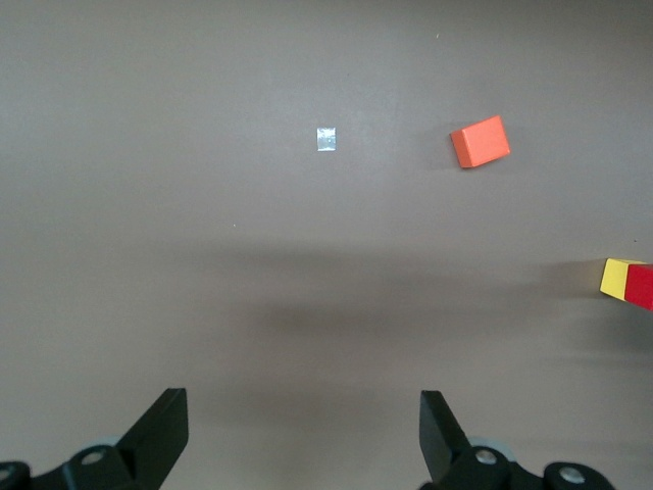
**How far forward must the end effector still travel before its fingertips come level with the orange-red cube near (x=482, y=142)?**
Around 338 mm forward.

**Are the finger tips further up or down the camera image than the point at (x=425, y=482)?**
The finger tips are further up in the camera image.

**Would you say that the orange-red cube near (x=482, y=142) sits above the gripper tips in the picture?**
Yes.

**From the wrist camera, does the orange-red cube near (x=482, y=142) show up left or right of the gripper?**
Going by the photo, right.

